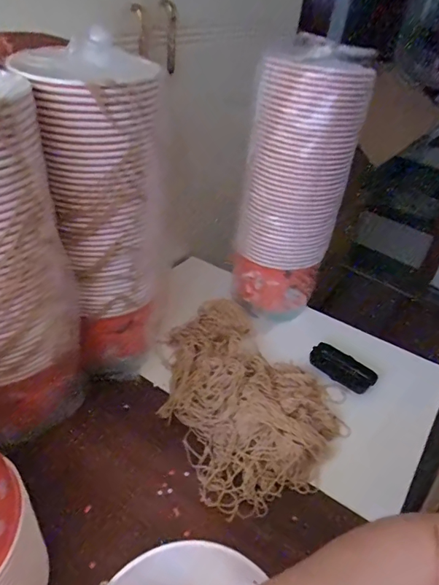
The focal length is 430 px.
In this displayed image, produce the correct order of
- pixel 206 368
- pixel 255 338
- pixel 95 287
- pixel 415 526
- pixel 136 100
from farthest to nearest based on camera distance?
pixel 255 338 → pixel 206 368 → pixel 95 287 → pixel 136 100 → pixel 415 526

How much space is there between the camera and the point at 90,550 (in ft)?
1.627

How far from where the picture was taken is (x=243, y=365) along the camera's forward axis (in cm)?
65.5

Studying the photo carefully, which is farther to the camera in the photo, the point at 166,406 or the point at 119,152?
the point at 166,406

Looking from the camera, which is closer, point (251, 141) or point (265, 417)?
point (265, 417)

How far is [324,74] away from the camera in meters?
0.601

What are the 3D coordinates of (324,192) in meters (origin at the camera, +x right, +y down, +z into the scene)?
(0.169, -0.159, 0.694)

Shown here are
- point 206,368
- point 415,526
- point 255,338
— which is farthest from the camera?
point 255,338

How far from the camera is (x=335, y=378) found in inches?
29.07

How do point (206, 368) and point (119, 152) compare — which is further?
point (206, 368)

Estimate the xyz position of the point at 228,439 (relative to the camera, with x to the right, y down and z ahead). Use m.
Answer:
(0.012, 0.199, 0.588)

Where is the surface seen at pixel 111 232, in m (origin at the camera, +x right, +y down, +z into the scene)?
(-0.135, -0.075, 0.541)

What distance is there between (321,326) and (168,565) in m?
0.578

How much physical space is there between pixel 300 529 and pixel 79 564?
25.8 cm

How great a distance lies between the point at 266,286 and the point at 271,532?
39.5 centimetres

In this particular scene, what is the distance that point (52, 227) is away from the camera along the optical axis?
46.4cm

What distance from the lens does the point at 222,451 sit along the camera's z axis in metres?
0.585

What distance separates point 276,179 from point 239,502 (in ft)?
1.581

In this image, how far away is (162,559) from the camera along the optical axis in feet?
1.195

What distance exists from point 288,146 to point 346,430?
1.432 ft

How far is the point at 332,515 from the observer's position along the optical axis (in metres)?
0.542

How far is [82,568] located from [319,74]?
68.4 cm

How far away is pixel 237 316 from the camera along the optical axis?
0.786m
